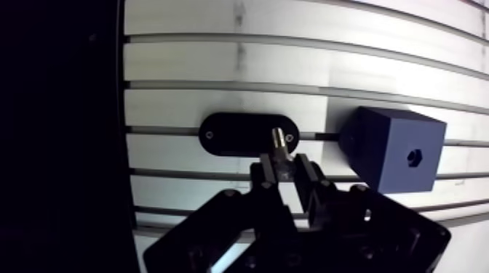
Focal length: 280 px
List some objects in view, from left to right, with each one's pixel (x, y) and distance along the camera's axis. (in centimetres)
1. black oval plate: [220, 133], 28.2 cm
2. blue box: [393, 151], 22.7 cm

